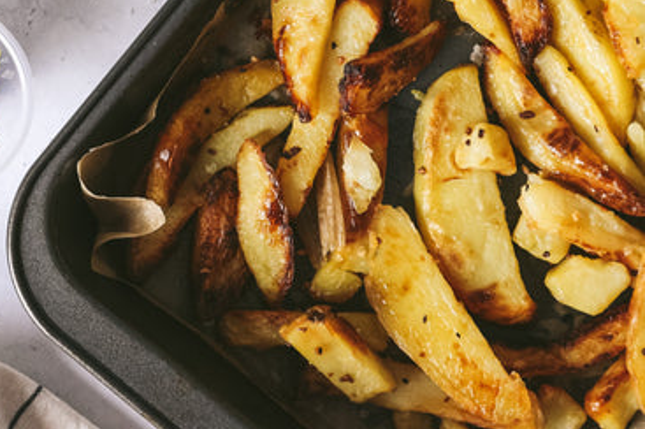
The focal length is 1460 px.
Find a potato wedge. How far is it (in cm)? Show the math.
Pixel: (461, 197)
Endpoints: (434, 83), (494, 320)
Span in pixels = sqrt((494 - 434)^2 + (320 - 83)^2) = 244 px
True span: about 8.3 cm
Depth = focal length * true span / span in pixels = 1460 * 8.3 / 244 = 49.7 cm
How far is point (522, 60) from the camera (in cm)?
49.4
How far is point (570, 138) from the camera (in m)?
0.488
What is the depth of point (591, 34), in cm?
49.0
